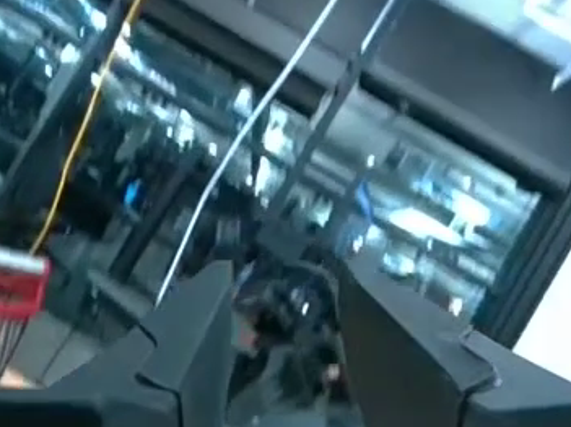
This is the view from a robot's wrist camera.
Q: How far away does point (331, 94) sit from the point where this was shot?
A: ~11.3 ft
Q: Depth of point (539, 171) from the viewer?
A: ~11.4 ft
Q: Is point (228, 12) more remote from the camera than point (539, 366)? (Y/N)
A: Y
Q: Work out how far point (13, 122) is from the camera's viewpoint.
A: ~10.7 ft
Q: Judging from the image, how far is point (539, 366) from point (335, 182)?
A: ~11.7 ft
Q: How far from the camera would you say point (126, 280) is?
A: ~4.2 ft
